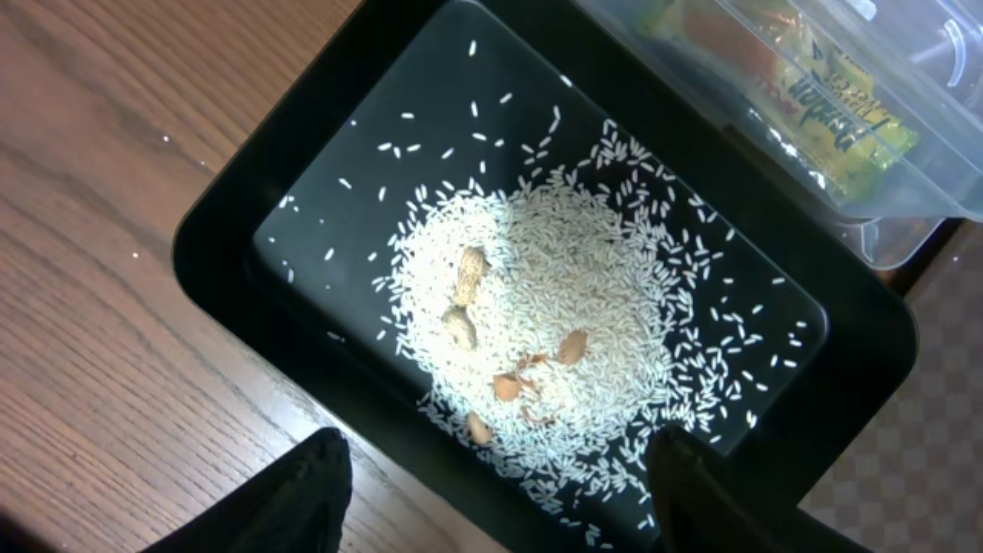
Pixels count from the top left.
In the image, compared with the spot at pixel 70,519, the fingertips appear higher.
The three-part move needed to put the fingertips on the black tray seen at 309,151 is 8.4 centimeters left, 2.4 centimeters up and 15.9 centimeters forward.
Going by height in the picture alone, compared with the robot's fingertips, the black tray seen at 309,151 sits higher.
